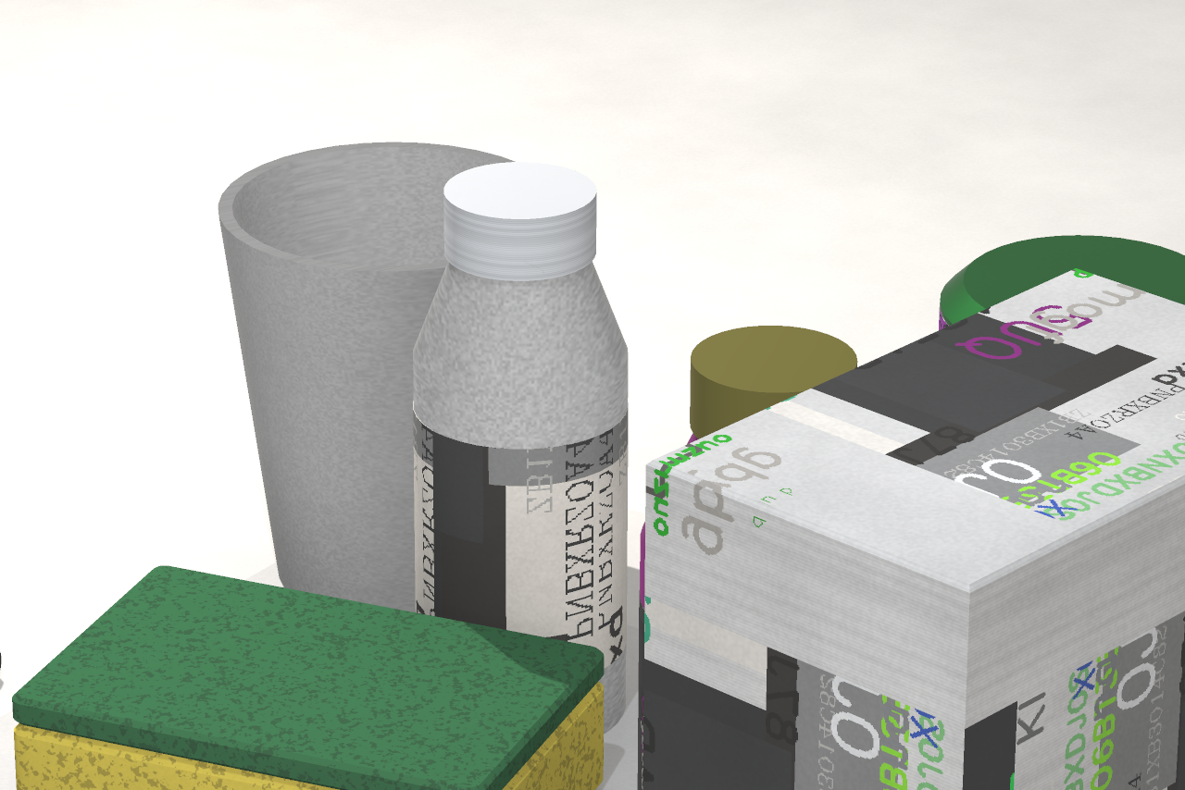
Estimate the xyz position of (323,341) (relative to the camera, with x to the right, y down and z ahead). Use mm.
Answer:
(-55, -11, 1053)

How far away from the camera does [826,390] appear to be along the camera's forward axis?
31.19 inches

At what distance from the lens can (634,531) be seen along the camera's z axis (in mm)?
1128

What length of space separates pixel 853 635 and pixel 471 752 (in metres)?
0.229

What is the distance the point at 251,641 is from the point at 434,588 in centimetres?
4.0

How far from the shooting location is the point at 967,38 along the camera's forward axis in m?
1.413

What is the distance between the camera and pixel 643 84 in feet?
4.526

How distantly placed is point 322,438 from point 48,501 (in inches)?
3.94

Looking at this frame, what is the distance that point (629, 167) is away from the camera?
132.4cm

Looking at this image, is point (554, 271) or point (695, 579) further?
point (554, 271)

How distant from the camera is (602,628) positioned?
40.52 inches

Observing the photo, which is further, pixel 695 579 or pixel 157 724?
pixel 157 724

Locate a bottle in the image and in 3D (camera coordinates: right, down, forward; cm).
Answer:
[524, 420], at (-1.3, 0.5, 100.2)

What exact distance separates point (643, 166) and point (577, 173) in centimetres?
31.3

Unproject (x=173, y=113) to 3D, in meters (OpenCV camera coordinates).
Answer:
(-0.111, -0.075, 1.359)

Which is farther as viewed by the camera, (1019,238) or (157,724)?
(1019,238)

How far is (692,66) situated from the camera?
54.82 inches

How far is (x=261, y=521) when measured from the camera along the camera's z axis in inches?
44.56
